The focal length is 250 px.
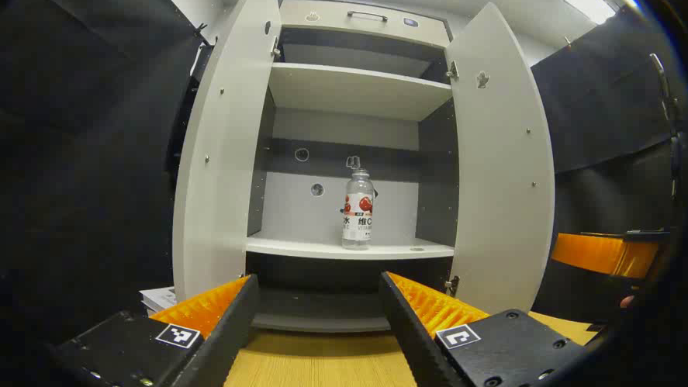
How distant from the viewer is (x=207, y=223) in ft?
0.789

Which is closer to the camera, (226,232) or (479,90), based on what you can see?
(226,232)

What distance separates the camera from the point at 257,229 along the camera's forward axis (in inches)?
25.59

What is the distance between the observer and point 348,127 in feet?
2.417

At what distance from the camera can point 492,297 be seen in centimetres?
35.8

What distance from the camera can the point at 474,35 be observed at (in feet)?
1.298

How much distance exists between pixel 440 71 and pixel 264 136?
0.518 metres

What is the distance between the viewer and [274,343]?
546 millimetres

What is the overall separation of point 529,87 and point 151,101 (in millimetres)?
1191

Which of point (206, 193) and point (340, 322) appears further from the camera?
point (340, 322)

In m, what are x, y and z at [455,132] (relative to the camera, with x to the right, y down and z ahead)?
(0.272, -0.160, 0.546)

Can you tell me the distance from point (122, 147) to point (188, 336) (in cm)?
90.2

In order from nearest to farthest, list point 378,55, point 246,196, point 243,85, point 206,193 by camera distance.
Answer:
1. point 206,193
2. point 243,85
3. point 246,196
4. point 378,55

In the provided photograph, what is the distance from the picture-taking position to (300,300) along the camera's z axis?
0.611 m

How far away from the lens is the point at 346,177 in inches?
29.01

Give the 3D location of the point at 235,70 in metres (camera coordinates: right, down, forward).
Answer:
(-0.137, -0.175, 0.260)

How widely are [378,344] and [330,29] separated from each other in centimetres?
97.2
